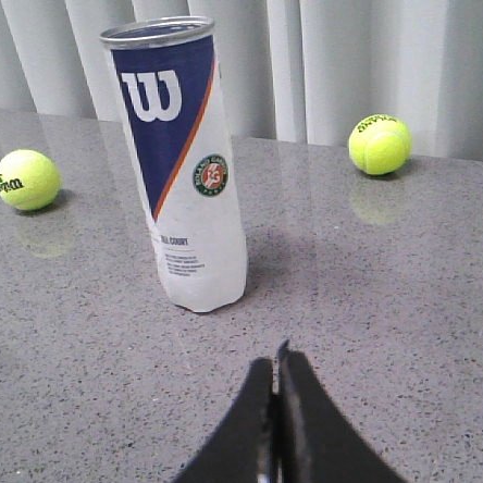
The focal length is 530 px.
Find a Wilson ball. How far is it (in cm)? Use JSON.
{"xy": [27, 178], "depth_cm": 58.4}
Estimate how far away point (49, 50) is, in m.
0.91
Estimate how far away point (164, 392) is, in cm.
35.7
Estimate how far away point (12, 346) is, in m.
0.41
